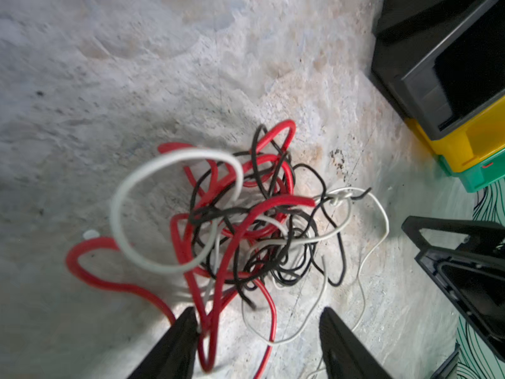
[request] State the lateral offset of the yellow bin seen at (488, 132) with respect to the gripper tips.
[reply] Right: 0.315 m
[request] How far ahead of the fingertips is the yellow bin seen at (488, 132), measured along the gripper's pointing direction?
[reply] 0.227 m
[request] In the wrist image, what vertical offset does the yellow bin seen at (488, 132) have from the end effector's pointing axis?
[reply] Up: 0.030 m
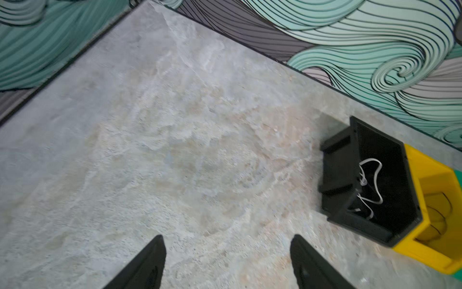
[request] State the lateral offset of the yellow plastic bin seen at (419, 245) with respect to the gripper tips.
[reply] Right: 0.324 m
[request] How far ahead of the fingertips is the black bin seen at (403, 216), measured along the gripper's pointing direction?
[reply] 0.123 m
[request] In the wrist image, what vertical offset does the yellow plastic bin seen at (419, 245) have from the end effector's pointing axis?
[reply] Down: 0.168 m
